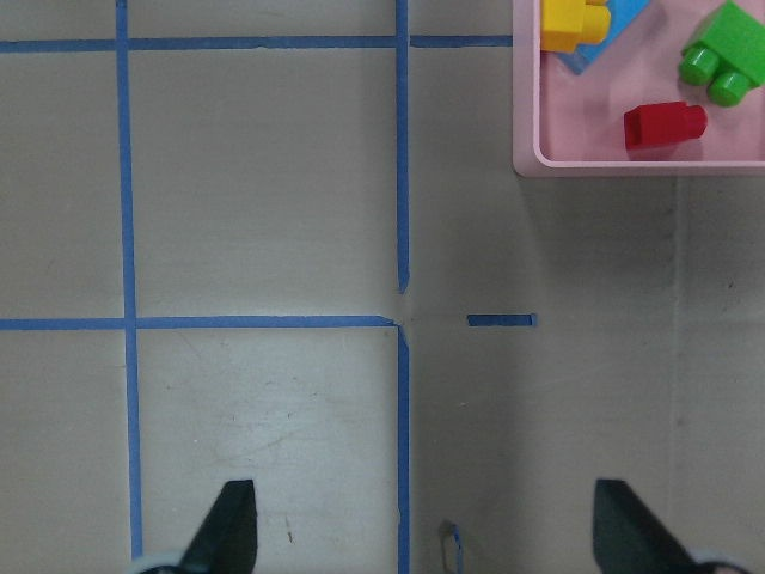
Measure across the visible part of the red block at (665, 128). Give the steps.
Actual size ≈ 3.3 cm
Endpoints: (662, 103), (668, 145)
Size in pixels = √((668 − 662)² + (145 − 103)²) = 42 px
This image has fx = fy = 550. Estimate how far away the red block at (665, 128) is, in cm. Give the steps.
Depth = focal length × actual size / size in pixels = 550 × 3.3 / 42 = 43.2 cm
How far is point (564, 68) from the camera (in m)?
0.473
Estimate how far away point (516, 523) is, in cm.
49.6
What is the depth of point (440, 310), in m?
0.487
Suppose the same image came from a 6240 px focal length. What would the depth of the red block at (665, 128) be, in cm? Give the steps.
Depth = focal length × actual size / size in pixels = 6240 × 3.3 / 42 = 490.3 cm
